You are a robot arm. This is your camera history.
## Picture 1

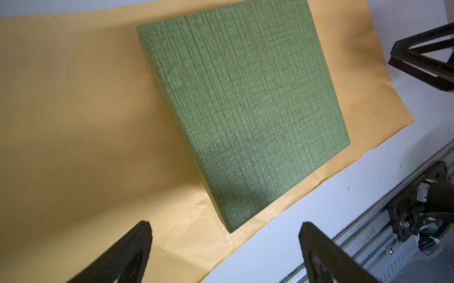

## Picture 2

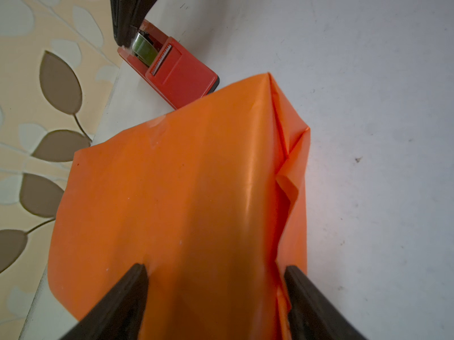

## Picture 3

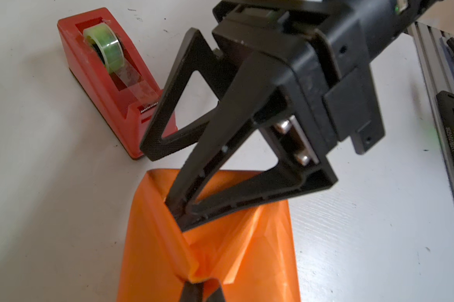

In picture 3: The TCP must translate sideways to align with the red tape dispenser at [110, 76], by nine centimetres to the left.
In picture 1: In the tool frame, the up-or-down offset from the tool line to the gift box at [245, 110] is six centimetres up.
